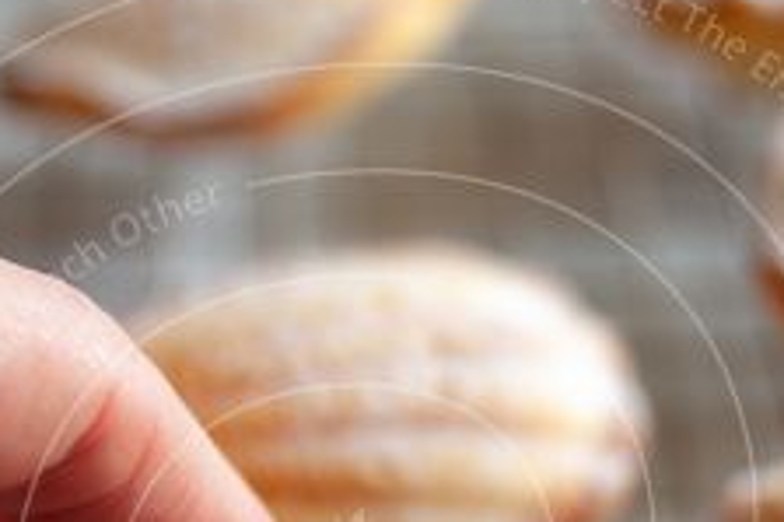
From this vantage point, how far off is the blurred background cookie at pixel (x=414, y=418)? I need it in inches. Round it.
16 inches

